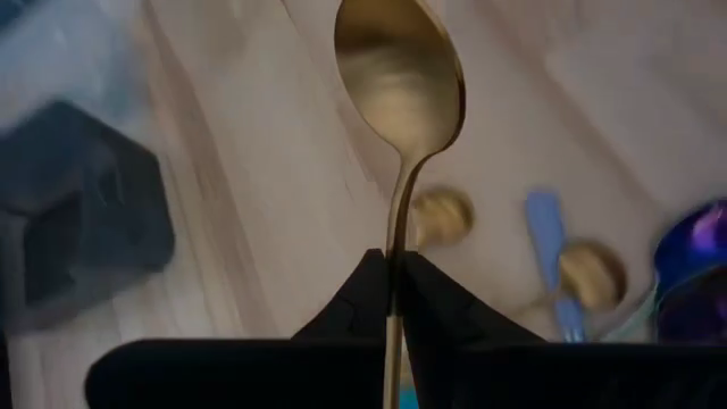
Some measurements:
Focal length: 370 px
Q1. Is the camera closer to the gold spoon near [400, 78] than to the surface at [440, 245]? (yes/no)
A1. Yes

